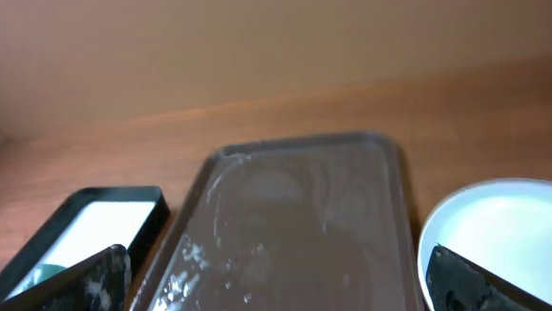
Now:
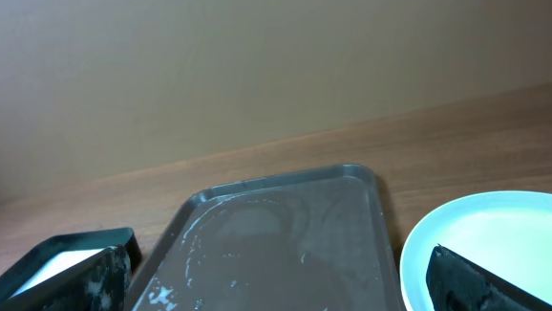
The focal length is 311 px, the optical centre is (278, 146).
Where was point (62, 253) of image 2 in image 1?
[94, 202]
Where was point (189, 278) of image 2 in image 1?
[218, 238]
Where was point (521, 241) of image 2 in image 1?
[534, 230]
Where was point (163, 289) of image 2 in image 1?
[195, 246]
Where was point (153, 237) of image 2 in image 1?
[178, 193]
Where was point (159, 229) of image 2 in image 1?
[182, 184]
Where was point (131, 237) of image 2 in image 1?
[159, 196]
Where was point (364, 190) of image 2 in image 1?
[384, 160]
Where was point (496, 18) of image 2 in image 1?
out of view
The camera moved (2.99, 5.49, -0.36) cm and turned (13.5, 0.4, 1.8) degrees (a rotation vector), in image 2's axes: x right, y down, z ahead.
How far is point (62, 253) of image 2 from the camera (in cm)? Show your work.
Same point in image 1: (94, 202)
Lens distortion: small
Without the rotation = (94, 202) rotated by (-13.5, -0.4, -1.8) degrees = (80, 290)
Disparity in y = 290 − 253 = 37 px
Pixels from centre = 290 − 146 = 144 px
Depth = (focal length × move down − pixels from centre × move ahead) / disparity = (311 × 5.49 − 144 × (-0.36)) / 37 = (1707.39 − (-51.84)) / 37 = 1759.23 / 37 = 47.5 cm
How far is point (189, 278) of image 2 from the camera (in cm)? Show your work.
Same point in image 1: (218, 238)
Lens distortion: small
Without the rotation = (218, 238) rotated by (-13.5, -0.4, -1.8) degrees = (214, 328)
Disparity in y = 328 − 278 = 50 px
Pixels from centre = 328 − 146 = 182 px
Depth = (focal length × move down − pixels from centre × move ahead) / disparity = (311 × 5.49 − 182 × (-0.36)) / 50 = (1707.39 − (-65.52)) / 50 = 1772.91 / 50 = 35.5 cm
